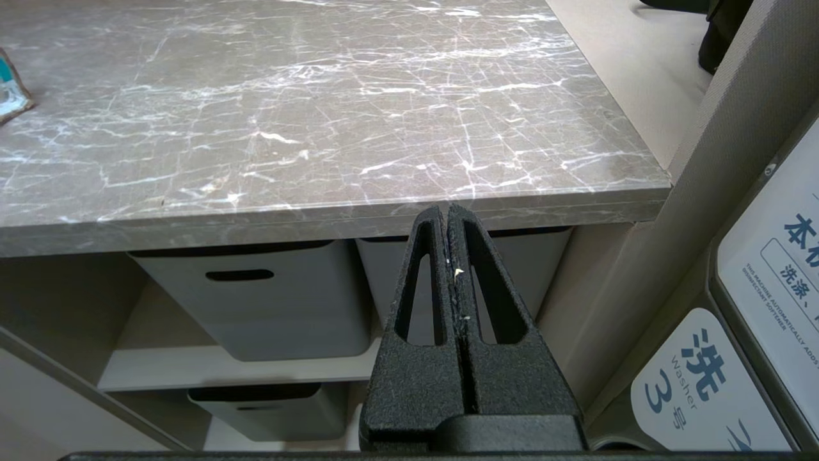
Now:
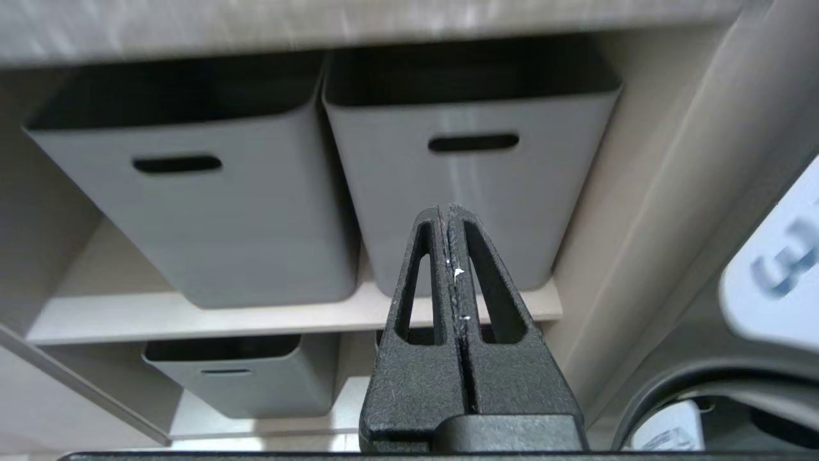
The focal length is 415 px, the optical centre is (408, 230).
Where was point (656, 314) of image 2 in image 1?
[609, 379]
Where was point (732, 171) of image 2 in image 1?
[650, 296]
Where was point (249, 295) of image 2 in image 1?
[282, 352]
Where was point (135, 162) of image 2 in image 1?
[207, 274]
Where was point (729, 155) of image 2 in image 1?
[645, 287]
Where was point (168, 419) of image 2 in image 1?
[202, 443]
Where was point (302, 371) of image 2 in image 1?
[320, 406]
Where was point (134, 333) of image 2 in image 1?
[186, 383]
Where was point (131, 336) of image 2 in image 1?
[184, 385]
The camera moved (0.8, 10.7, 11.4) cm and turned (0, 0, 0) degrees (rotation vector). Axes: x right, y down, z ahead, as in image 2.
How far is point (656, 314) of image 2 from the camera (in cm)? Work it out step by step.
In image 1: (609, 379)
Lens distortion: small
Corrected for the turn = (609, 379) rotated by (0, 0, 0) degrees = (609, 379)
Disparity in y = 379 - 314 = 65 px
Pixels from centre = 379 - 230 = 149 px
Depth = (focal length · move down - pixels from centre · move ahead) / disparity = (415 · 10.7 - 149 · 11.4) / 65 = (4440.5 - 1698.6) / 65 = 2741.9 / 65 = 42.2 cm
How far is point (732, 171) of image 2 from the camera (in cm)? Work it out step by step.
In image 1: (650, 296)
Lens distortion: small
Corrected for the turn = (650, 296) rotated by (0, 0, 0) degrees = (650, 296)
Disparity in y = 296 - 171 = 125 px
Pixels from centre = 296 - 230 = 66 px
Depth = (focal length · move down - pixels from centre · move ahead) / disparity = (415 · 10.7 - 66 · 11.4) / 125 = (4440.5 - 752.4) / 125 = 3688.1 / 125 = 29.5 cm
